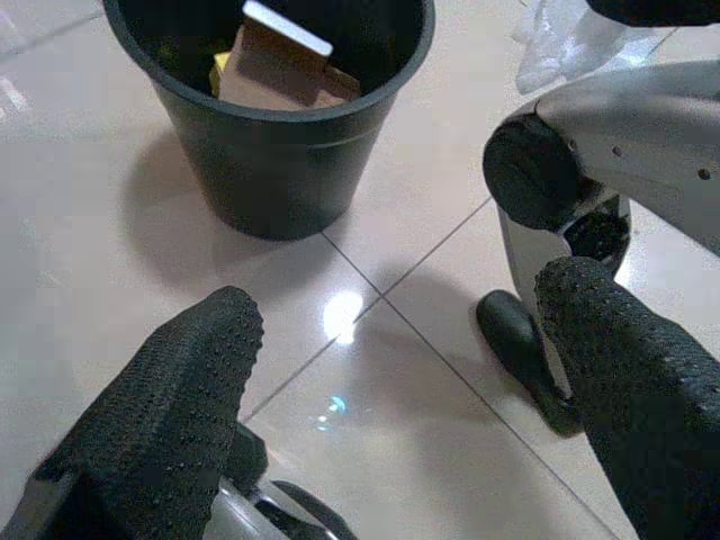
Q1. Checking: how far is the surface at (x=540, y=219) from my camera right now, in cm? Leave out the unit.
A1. 33.1

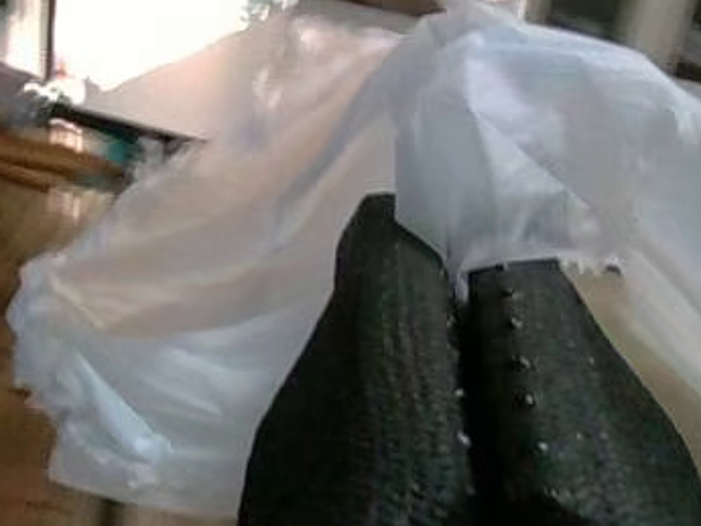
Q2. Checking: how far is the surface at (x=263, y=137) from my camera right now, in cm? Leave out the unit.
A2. 14.2

